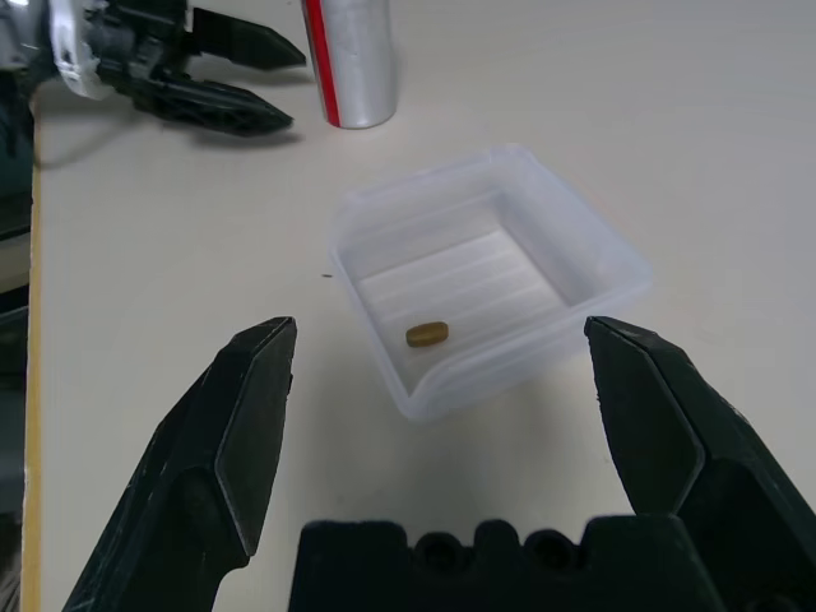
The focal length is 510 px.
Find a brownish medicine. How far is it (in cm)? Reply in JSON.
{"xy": [427, 334], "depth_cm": 21.0}
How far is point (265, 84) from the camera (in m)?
0.36
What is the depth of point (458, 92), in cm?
34.7
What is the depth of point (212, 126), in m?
0.30
